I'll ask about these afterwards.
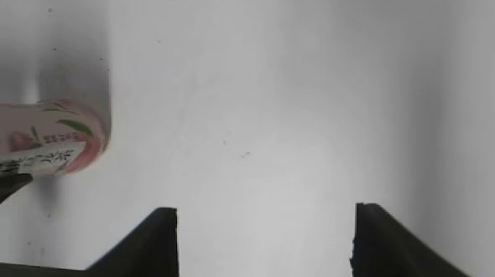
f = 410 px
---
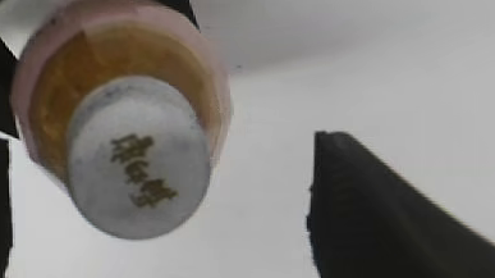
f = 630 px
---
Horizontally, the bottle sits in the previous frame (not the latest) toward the left.
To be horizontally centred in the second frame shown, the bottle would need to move right.
